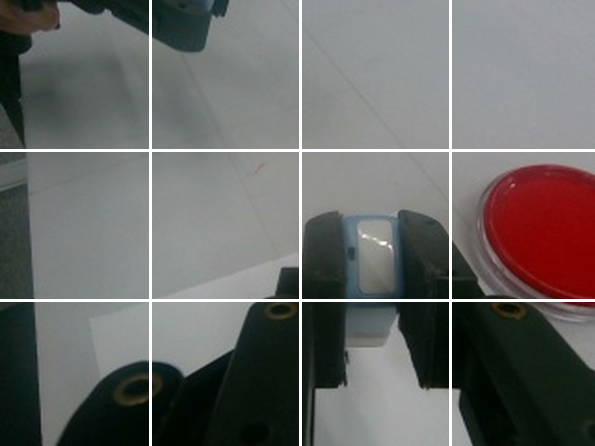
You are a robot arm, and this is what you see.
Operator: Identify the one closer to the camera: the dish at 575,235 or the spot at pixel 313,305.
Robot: the spot at pixel 313,305
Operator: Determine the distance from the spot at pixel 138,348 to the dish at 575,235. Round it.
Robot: ~20 cm
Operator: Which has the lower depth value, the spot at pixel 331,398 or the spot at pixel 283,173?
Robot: the spot at pixel 331,398
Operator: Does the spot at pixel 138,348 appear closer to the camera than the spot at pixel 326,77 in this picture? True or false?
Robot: true
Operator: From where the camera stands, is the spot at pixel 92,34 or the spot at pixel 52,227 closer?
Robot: the spot at pixel 52,227
